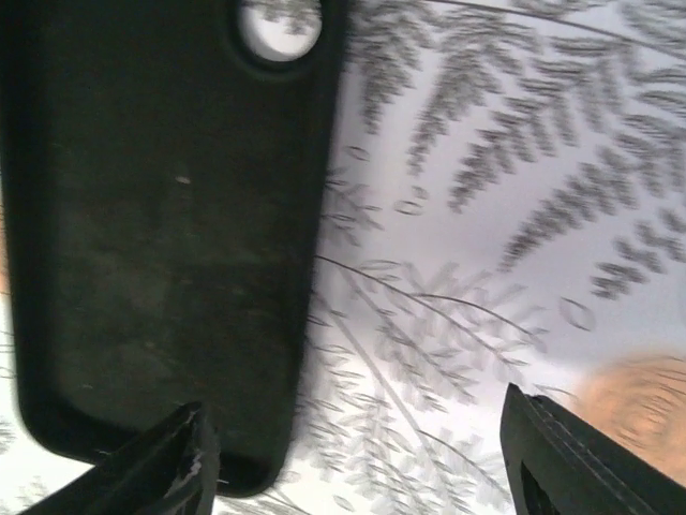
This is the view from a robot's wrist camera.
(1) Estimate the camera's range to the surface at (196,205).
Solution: Around 112 mm.
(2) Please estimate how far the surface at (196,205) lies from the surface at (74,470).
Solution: Around 103 mm.
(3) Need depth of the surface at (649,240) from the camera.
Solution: Around 96 mm.
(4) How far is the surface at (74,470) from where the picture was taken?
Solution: Around 150 mm.
